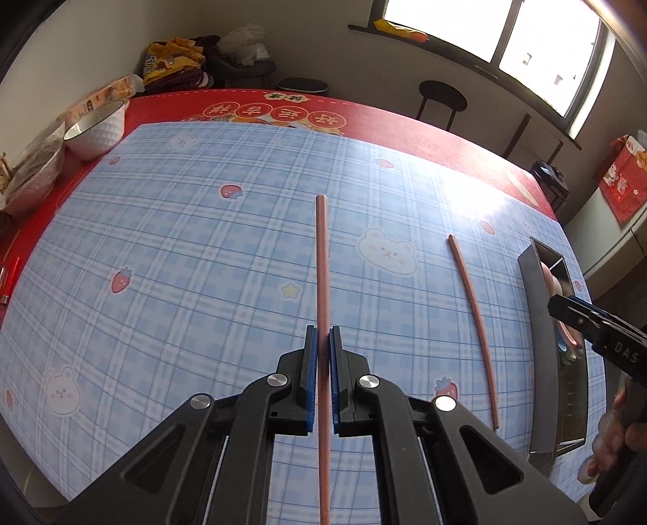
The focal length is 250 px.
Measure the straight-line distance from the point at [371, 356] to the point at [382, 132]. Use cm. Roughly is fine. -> About 40 cm.
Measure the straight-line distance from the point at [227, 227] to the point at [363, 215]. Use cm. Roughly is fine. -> About 15 cm.
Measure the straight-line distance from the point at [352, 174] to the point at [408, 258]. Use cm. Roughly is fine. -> About 14 cm.
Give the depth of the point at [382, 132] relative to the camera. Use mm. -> About 411 mm.
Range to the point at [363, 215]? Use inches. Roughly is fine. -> About 11 in.
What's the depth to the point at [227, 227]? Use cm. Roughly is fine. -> About 24 cm.
